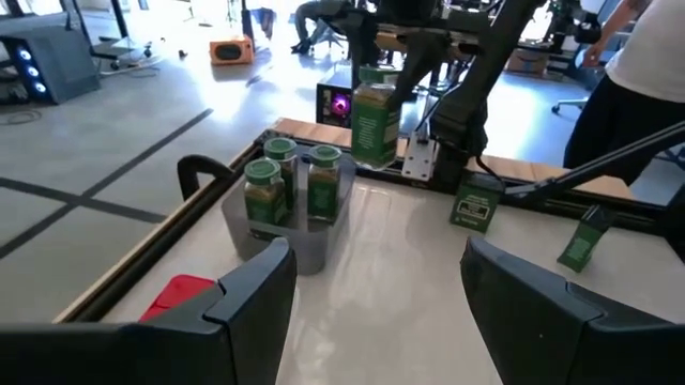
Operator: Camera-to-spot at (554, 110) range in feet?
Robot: 9.9 feet
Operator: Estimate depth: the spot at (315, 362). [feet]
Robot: 1.2 feet
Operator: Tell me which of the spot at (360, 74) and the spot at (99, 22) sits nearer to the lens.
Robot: the spot at (360, 74)
